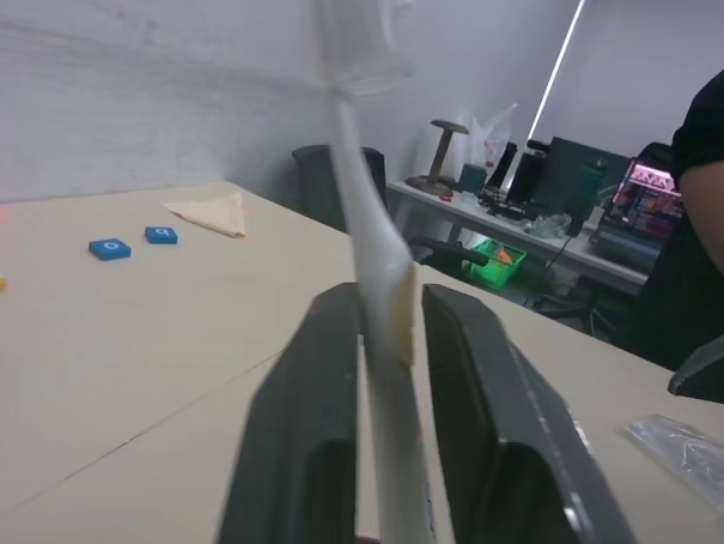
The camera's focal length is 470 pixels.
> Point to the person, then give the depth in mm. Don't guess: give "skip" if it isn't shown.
(712,162), 581 mm
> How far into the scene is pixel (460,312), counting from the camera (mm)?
80 mm
